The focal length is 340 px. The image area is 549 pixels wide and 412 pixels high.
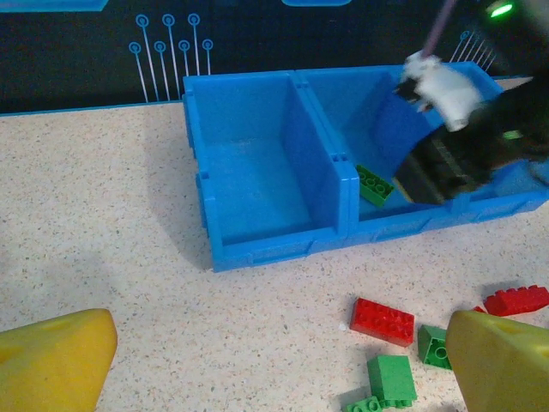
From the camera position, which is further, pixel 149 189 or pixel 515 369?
pixel 149 189

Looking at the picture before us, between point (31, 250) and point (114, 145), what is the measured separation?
0.185 m

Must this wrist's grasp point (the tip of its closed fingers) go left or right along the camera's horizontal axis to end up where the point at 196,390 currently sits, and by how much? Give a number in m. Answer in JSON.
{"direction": "left", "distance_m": 0.077}

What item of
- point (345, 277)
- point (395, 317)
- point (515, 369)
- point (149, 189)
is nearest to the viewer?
point (515, 369)

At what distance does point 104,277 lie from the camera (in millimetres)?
375

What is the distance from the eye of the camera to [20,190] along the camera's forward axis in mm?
432

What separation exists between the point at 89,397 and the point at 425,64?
1.141ft

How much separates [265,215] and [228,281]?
0.337ft

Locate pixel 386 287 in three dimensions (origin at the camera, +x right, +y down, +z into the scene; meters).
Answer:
(0.136, 0.099, 0.405)

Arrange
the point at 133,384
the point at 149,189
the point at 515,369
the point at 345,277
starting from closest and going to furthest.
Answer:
1. the point at 515,369
2. the point at 133,384
3. the point at 345,277
4. the point at 149,189

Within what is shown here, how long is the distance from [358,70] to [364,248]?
0.837 feet

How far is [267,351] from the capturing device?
1.138 ft

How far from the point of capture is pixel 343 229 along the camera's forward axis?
1.223 feet

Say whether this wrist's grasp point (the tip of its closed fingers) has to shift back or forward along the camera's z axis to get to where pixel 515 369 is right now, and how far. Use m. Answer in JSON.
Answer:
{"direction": "back", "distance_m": 0.026}

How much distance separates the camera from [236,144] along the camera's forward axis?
51.5 cm

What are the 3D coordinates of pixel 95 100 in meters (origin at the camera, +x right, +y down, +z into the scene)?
(-0.301, -0.176, 0.557)

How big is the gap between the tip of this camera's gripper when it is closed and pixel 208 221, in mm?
243

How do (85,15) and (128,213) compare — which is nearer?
(128,213)

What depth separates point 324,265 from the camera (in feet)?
1.356

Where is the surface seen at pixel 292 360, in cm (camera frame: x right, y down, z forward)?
(1.8, 16.0, 34.4)

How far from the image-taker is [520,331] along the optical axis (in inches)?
2.96

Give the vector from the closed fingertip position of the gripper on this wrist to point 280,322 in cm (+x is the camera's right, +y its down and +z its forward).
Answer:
(0.5, 9.4, 27.3)

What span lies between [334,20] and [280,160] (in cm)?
26.4

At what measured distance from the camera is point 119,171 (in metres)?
0.468

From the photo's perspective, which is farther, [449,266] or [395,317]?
[449,266]

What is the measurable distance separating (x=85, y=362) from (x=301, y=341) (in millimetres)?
305

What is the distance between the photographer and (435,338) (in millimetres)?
343
